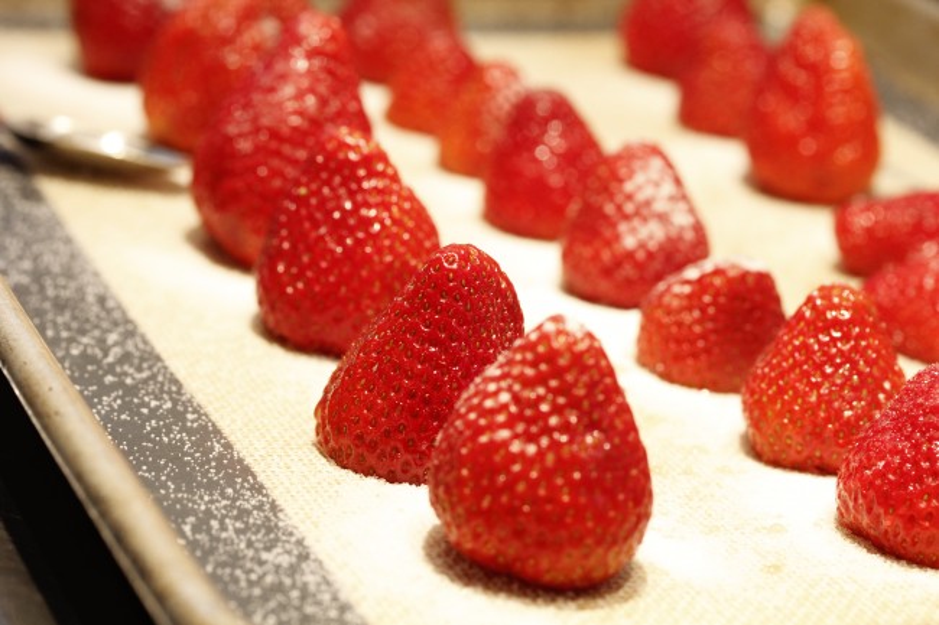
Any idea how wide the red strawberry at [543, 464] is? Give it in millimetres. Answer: 34 millimetres.
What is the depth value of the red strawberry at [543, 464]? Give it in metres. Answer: 0.372 metres.
